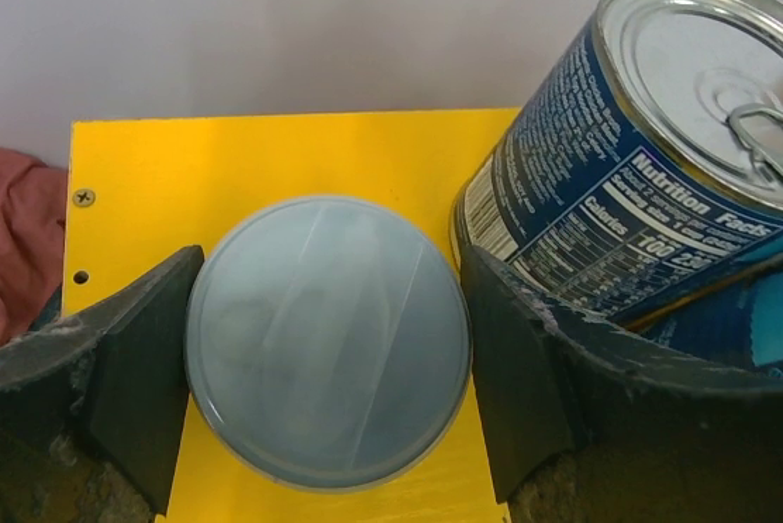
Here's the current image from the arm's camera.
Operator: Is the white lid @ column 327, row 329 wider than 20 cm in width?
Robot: no
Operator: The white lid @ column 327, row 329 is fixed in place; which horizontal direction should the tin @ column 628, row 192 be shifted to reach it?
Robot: left
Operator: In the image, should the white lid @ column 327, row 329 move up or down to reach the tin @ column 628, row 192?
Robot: up
